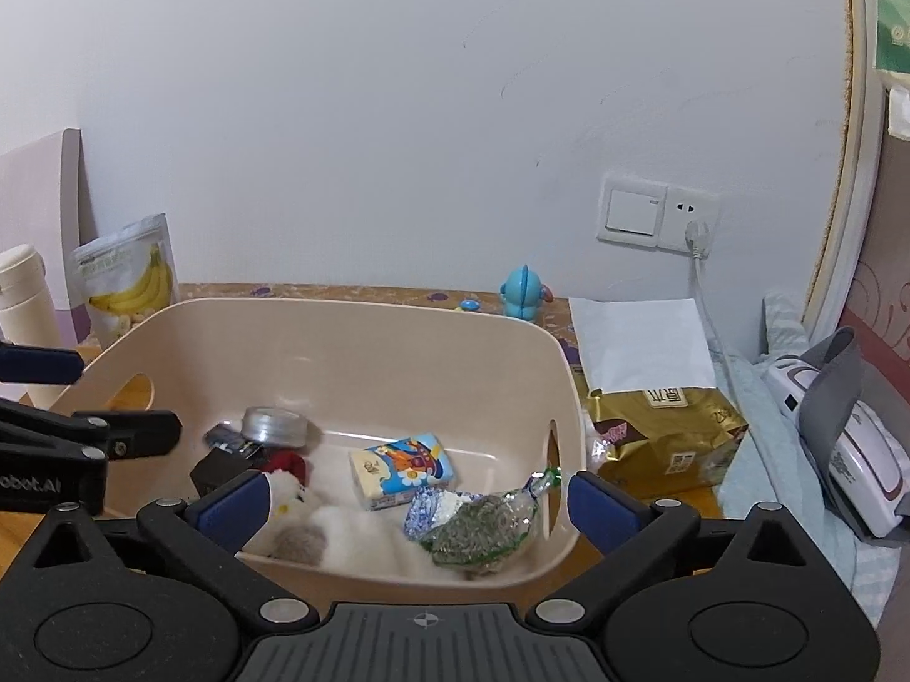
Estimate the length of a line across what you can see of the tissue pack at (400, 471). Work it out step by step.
Physical size ≈ 6.7 cm
Opposite edges: (355, 483), (449, 460)
Size in pixels = √((449 − 355)² + (483 − 460)²) = 97 px
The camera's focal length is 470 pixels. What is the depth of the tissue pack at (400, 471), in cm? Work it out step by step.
Depth = focal length × physical size / size in pixels = 470 × 6.7 / 97 = 32.5 cm
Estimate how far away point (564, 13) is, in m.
0.414
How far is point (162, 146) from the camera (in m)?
0.542
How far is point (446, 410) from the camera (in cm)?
34.3
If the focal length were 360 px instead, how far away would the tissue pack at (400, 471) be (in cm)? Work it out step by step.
Depth = focal length × physical size / size in pixels = 360 × 6.7 / 97 = 24.9 cm
